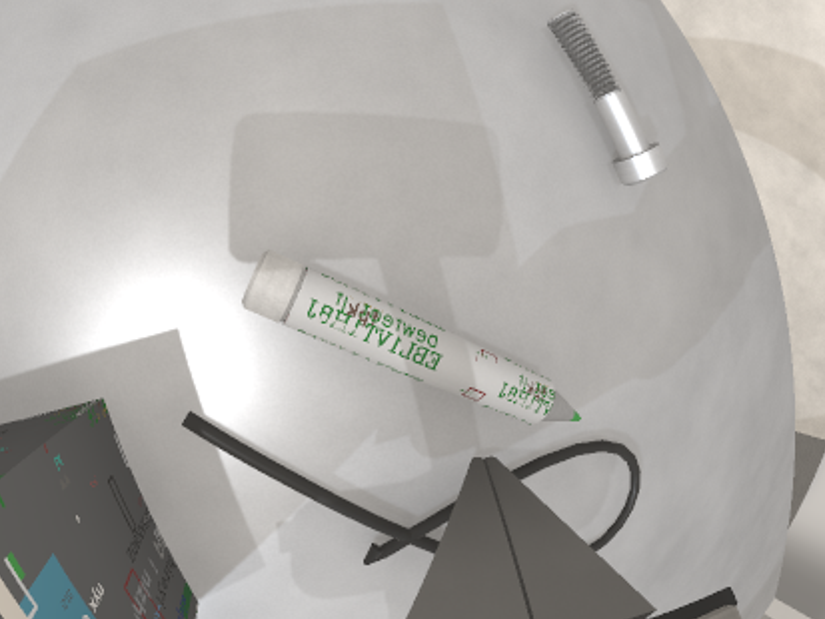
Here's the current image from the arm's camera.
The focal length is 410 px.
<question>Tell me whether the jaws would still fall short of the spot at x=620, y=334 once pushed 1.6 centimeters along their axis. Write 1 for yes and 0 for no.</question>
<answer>1</answer>
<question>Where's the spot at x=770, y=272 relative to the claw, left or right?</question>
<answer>right</answer>
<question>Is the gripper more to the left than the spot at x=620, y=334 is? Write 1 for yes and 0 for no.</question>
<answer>1</answer>
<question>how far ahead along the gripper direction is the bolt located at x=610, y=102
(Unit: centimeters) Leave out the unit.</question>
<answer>4.6</answer>
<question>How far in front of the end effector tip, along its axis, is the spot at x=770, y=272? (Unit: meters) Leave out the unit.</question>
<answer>0.076</answer>
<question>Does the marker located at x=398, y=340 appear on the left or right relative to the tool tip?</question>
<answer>left</answer>
